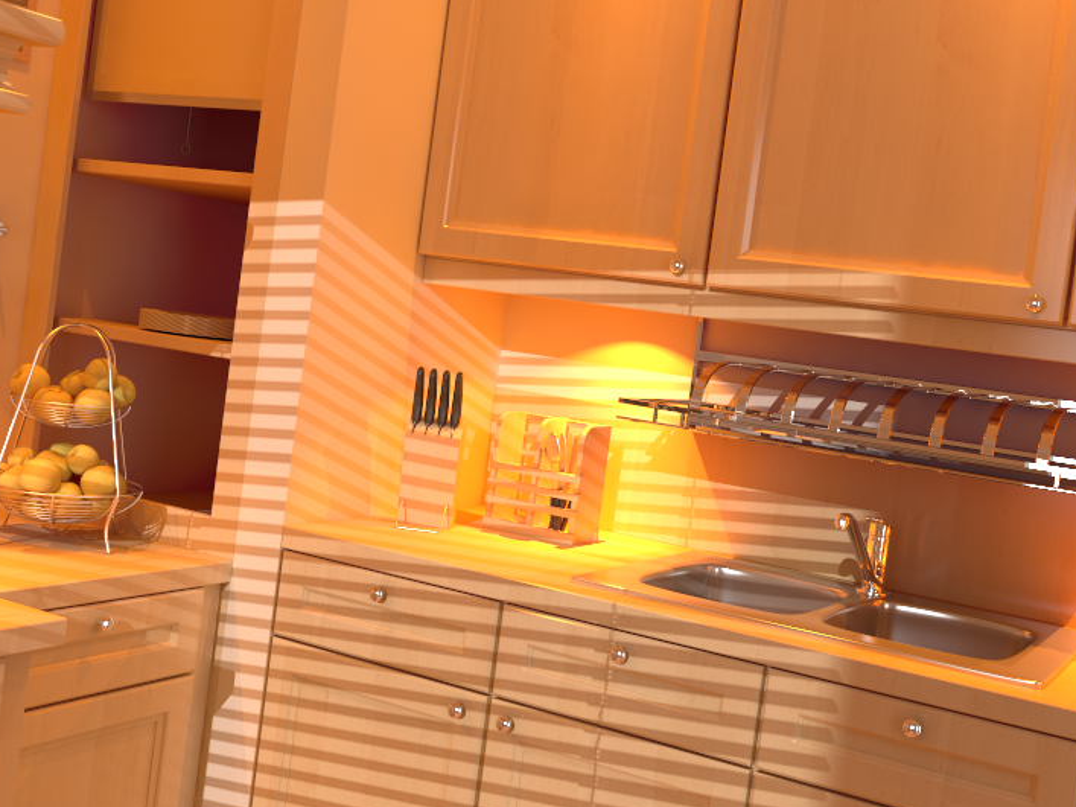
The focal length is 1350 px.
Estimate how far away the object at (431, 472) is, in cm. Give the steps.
Edge pixels: (436, 428), (424, 530)
True size ≈ 19.0 cm
Apparent size = √((436 - 424)² + (530 - 428)²) = 103 px
Depth = focal length × true size / apparent size = 1350 × 19.0 / 103 = 249.0 cm
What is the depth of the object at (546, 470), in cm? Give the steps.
Edge pixels: (566, 418), (548, 543)
True size ≈ 24.0 cm
Apparent size = √((566 - 548)² + (543 - 418)²) = 126 px
Depth = focal length × true size / apparent size = 1350 × 24.0 / 126 = 257.1 cm
